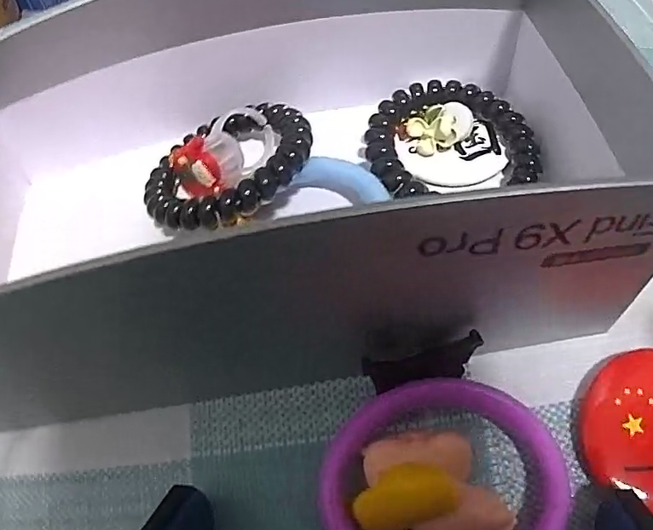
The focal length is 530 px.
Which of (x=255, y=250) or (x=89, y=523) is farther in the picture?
(x=89, y=523)

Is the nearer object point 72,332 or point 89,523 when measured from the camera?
point 72,332

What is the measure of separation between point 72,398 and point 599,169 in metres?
0.137

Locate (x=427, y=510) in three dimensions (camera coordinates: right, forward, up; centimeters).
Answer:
(1.8, 8.8, -4.5)

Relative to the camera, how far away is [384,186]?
0.141 metres

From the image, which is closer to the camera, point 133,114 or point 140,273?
point 140,273

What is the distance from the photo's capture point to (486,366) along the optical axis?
0.399 feet

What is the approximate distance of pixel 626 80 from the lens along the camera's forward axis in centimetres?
9.6

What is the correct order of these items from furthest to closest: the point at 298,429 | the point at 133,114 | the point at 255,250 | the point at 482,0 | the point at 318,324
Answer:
the point at 133,114, the point at 482,0, the point at 298,429, the point at 318,324, the point at 255,250

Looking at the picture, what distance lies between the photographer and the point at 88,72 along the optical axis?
14.5 centimetres

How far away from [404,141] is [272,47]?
0.164 ft

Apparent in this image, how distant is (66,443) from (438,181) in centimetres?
12.7

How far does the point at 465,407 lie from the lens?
0.364 ft

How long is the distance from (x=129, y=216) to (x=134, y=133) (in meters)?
0.031

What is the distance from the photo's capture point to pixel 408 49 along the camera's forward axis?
0.155 m

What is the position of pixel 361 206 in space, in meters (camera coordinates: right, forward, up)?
(0.005, 0.073, 0.008)

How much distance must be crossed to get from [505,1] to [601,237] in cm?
9.6

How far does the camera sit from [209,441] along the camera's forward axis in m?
0.120

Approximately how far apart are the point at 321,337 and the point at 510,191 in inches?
1.91

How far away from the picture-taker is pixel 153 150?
173 mm

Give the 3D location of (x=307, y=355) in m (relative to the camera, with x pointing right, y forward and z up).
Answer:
(-0.004, 0.110, -0.019)

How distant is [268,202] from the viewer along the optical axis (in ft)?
0.450

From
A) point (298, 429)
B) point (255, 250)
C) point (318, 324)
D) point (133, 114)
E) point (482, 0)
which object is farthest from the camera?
point (133, 114)
